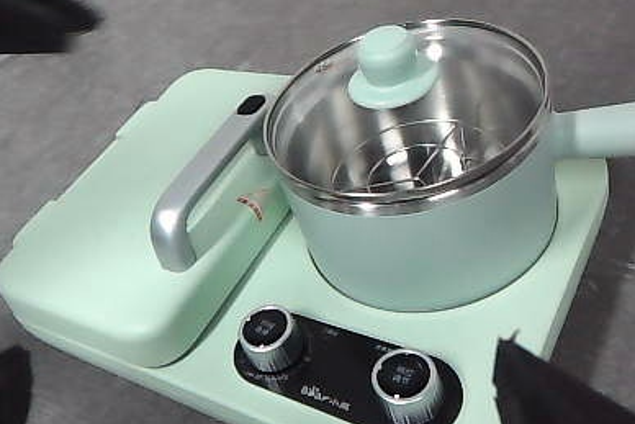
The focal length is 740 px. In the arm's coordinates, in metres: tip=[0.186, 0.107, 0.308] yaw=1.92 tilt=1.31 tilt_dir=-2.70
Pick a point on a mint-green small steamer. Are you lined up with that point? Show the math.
Mint-green small steamer: at (429, 243)
Where the gripper would land if it went straight down: below the image
Error right in the image ≈ 0.031 m
Error up in the image ≈ 0.204 m
Image right, in the arm's axes = (cos(yaw), sin(yaw)) = (cos(1.92), sin(1.92)) = (-0.342, 0.940)
Image up, in the arm's axes = (-sin(yaw), cos(yaw)) = (-0.940, -0.342)
Move = error right × image right + error up × image up = 0.031 × (-0.342, 0.940) + 0.204 × (-0.940, -0.342) = (-0.202, -0.041) m
Goal = tip + move = (0.186, 0.107) + (-0.202, -0.041) = (-0.016, 0.066) m
Distance to move = √((-0.202)² + (-0.041)²) = 0.206 m
Lined up (within 0.02 m)? 0.206 ≥ 0.02, so no
